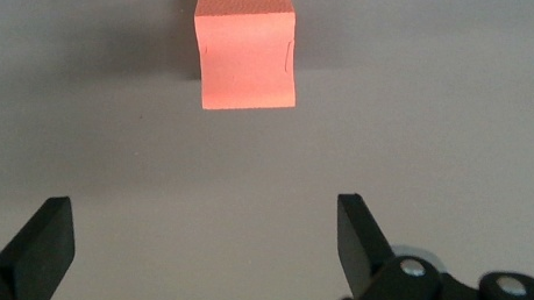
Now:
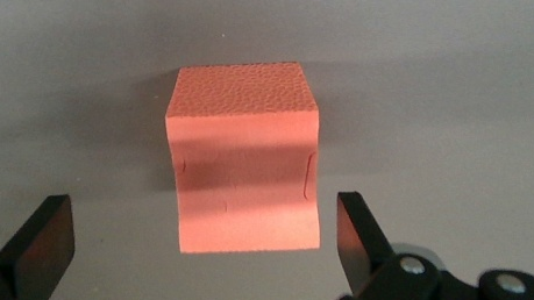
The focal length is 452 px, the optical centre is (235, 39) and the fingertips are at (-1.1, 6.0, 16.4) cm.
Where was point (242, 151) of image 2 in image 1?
[245, 39]
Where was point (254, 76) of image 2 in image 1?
out of view
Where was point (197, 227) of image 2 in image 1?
[214, 91]
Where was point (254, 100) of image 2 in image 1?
[252, 7]
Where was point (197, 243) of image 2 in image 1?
[214, 103]
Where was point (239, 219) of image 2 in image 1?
[242, 86]
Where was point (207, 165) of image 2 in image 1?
[222, 49]
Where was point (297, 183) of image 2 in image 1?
[280, 61]
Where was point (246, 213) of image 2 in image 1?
[246, 82]
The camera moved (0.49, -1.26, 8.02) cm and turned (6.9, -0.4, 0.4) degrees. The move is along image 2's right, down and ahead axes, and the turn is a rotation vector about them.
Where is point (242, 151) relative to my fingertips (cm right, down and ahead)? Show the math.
Match in image 1: (245, 39)
Lens distortion: small
Corrected for the turn = (245, 39) rotated by (-6.9, 0.4, -0.4) degrees = (248, 94)
Shift in y = 94 - 151 = -57 px
Pixels from centre = 94 - 39 = 55 px
Depth = (focal length · move down - pixels from centre · move ahead) / shift = (452 · (-1.26) - 55 · 8.02) / (-57) = (-569.52 - 441.1) / (-57) = -1010.62 / (-57) = 17.7 cm
Right of the camera = (x - centre x) · depth / focal length = (242 - 235) · 17.7 / 452 = 0.3 cm
Down from the camera = (y - centre y) · depth / focal length = (151 - 39) · 17.7 / 452 = 4.4 cm
Offset = (right, down, depth) - fingertips = (0.3, 4.4, 17.7) - (-1.1, 6.0, 16.4) = (1.4, -1.6, 1.3) cm
Between the fingers? maybe
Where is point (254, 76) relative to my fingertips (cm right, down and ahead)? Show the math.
Match in image 1: out of view, so can't triangulate
Estimated depth ≈ 21.6 cm
Right of the camera = (x - centre x) · depth / focal length = (254 - 235) · 21.6 / 452 = 0.9 cm
Down from the camera = (y - centre y) · depth / focal length = (76 - 39) · 21.6 / 452 = 1.8 cm
Offset = (right, down, depth) - fingertips = (0.9, 1.8, 21.6) - (-1.1, 6.0, 16.4) = (2.0, -4.2, 5.2) cm
Between the fingers? no
